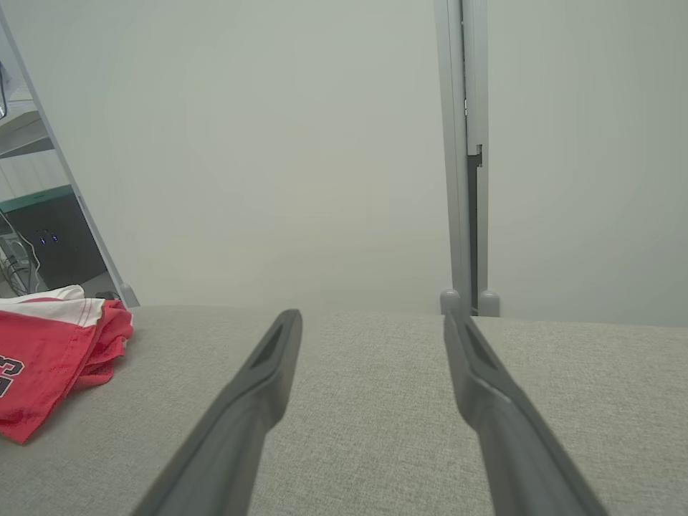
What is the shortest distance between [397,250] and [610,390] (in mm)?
481

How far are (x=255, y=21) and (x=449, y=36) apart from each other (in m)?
0.330

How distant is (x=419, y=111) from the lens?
580 millimetres

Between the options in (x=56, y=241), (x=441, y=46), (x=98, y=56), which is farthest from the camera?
(x=56, y=241)

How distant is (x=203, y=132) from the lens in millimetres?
759

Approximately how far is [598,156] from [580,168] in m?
0.027

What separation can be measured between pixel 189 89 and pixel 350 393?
71.0cm

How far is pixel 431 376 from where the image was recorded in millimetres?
268

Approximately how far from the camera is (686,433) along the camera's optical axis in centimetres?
18.1

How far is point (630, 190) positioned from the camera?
493 mm

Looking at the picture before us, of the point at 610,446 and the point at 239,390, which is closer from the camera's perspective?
the point at 239,390

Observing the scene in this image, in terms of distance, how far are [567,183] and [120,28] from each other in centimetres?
88.2

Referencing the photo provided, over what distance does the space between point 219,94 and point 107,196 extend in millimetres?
471

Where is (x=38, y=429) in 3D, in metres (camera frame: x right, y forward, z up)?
(-0.261, 0.298, -0.146)

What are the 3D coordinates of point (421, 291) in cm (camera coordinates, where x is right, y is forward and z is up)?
(15.7, 69.7, -6.8)

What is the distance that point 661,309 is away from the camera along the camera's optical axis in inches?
20.71

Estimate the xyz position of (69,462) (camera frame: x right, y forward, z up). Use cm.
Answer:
(-20.0, 25.1, -14.9)

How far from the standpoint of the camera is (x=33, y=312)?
14.09 inches

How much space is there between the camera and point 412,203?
64.0cm

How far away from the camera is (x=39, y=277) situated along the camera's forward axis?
164.1cm

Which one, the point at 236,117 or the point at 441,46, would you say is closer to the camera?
the point at 441,46

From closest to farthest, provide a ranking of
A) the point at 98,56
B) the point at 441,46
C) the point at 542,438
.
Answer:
the point at 542,438, the point at 441,46, the point at 98,56

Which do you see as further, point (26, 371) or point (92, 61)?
point (92, 61)
